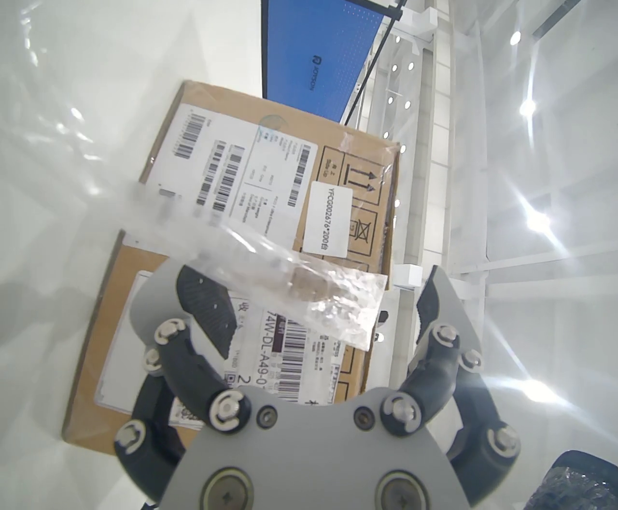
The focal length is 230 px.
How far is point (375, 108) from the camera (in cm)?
635.8
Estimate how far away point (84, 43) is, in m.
0.08
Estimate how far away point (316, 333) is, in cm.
14.2
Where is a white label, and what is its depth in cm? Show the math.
Position in the image: (329, 211)
Edges: (324, 255), (333, 185)
Apparent size = sqrt((333 - 324)**2 + (255 - 185)**2) = 71 px
Actual size ~ 5.0 cm
Depth = focal length * actual size / apparent size = 230 * 5.0 / 71 = 16.2 cm
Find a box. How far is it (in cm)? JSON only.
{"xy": [260, 162], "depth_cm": 15.1}
